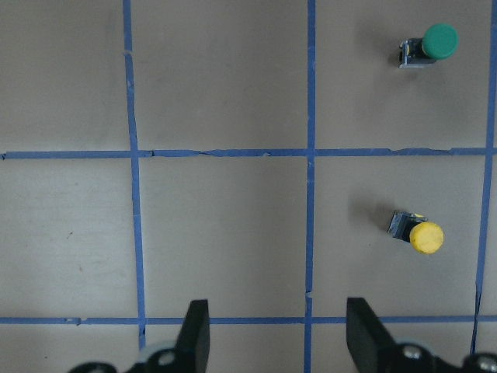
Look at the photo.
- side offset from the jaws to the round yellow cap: 19.4 cm right
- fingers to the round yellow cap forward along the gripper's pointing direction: 26.0 cm
